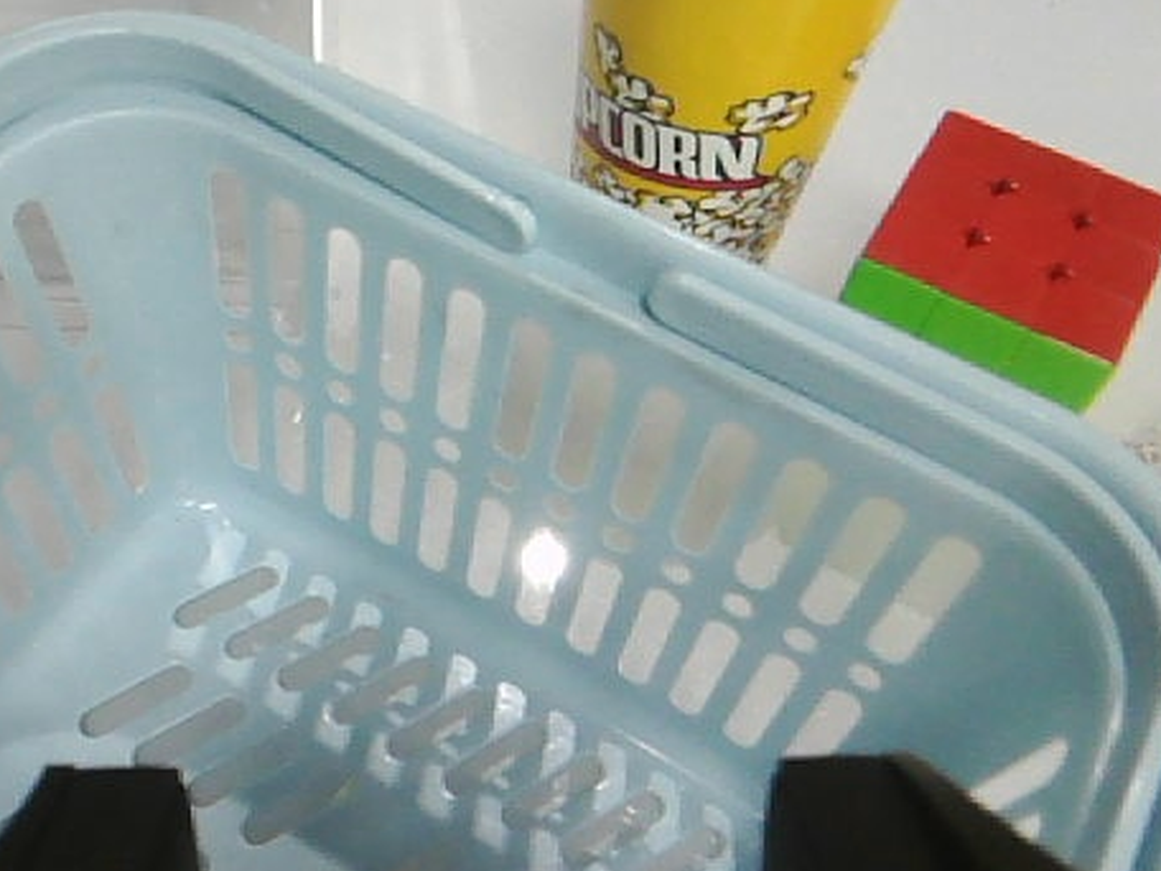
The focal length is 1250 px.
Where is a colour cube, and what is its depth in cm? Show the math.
Pixel: (1012, 253)
Edges: (897, 198), (1139, 311)
Apparent size = √((1139 − 897)² + (311 − 198)²) = 267 px
Actual size ≈ 8.5 cm
Distance = focal length × actual size ÷ apparent size = 1250 × 8.5 ÷ 267 = 39.8 cm
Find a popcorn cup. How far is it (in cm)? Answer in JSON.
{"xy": [724, 42], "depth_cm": 39.5}
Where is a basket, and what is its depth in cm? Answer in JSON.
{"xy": [164, 403], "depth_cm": 40.5}
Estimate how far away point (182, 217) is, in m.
0.35
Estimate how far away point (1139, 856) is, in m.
0.22
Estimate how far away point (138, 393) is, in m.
0.40
